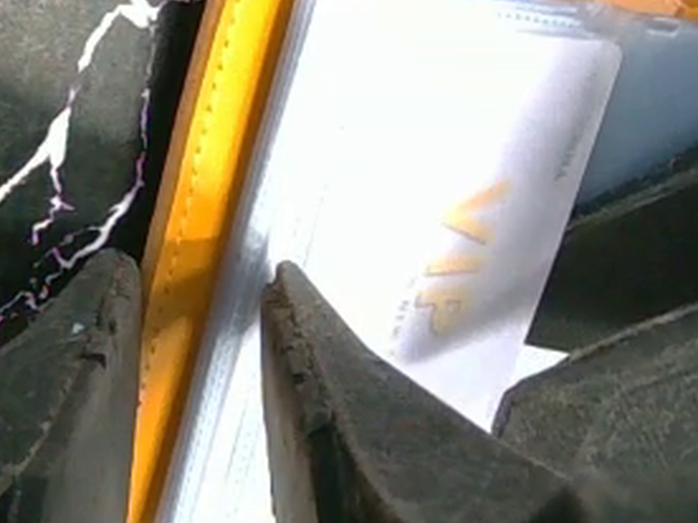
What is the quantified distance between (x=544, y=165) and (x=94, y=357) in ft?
0.308

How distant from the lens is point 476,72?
6.19 inches

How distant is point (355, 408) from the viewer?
3.65 inches

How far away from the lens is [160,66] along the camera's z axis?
0.449 ft

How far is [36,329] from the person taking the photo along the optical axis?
0.111 metres

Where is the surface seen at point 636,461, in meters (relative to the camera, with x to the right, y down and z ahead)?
(0.040, 0.028, 0.166)

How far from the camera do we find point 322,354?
0.346 ft

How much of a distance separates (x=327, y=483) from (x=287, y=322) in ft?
0.127

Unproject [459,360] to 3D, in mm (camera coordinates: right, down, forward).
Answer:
(18, 16, 187)

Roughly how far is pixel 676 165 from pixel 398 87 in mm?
68

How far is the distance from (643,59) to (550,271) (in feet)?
0.127

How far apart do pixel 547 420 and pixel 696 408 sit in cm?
2.0

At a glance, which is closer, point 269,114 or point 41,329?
point 41,329

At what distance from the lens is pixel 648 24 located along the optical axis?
0.183 meters

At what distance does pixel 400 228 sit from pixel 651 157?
58 millimetres

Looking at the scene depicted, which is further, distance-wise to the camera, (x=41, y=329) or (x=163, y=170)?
(x=163, y=170)

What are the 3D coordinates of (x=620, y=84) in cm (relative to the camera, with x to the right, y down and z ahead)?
(4.4, -2.9, 18.2)

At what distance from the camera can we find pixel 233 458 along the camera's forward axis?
0.535ft

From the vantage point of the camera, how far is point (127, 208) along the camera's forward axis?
0.144m

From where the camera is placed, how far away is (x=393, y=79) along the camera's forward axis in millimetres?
148
